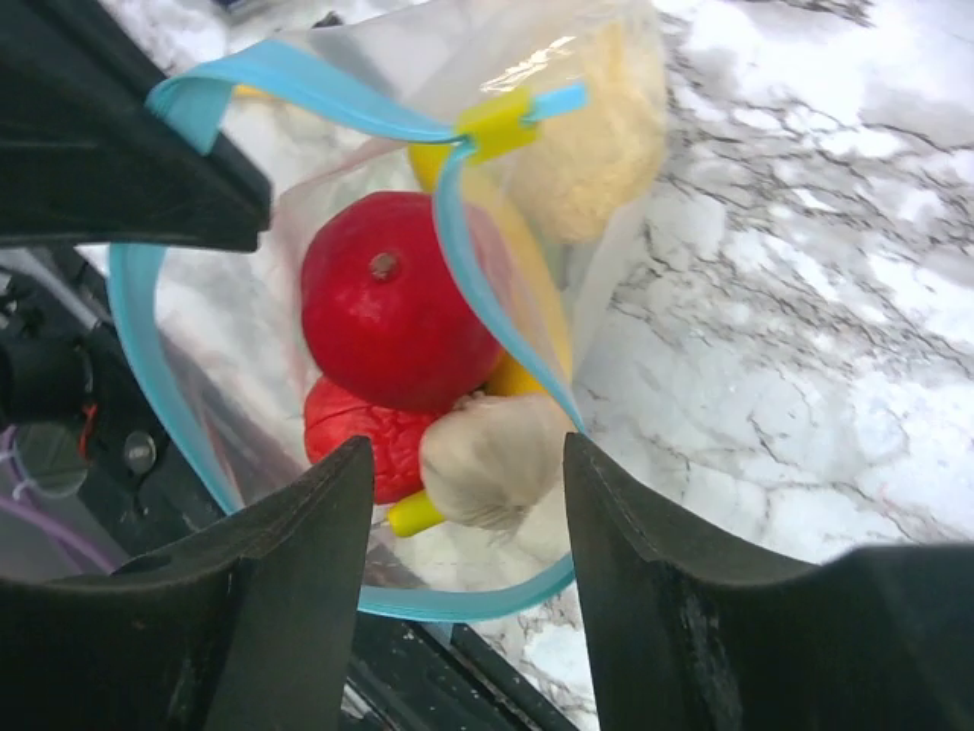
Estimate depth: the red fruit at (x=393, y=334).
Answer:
Roughly 17.1 centimeters from the viewpoint.
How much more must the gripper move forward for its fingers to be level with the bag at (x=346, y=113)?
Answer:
About 2.7 centimeters, forward only.
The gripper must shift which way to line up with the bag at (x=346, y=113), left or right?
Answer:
I'm going with left.
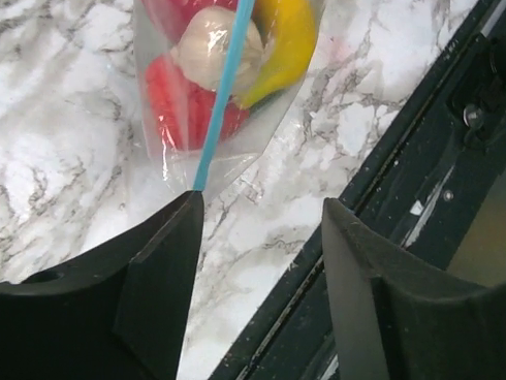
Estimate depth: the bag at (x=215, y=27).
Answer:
Roughly 20.1 centimeters from the viewpoint.
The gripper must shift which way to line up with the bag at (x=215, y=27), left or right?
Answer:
I'm going with left.
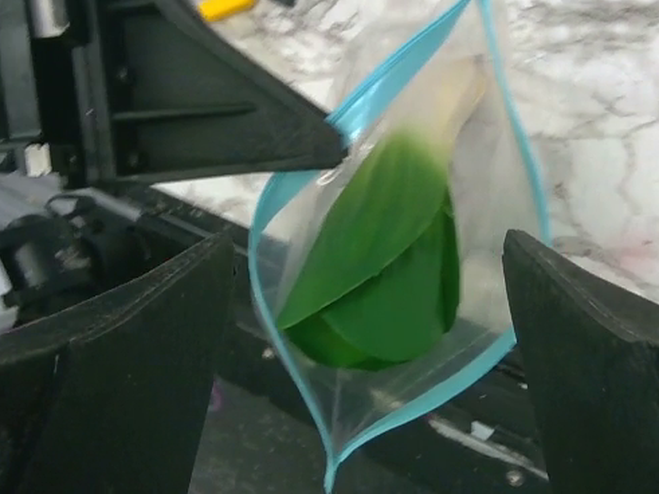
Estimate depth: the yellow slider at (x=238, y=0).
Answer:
Roughly 48.2 centimeters from the viewpoint.
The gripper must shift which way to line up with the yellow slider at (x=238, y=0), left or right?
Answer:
I'm going with left.
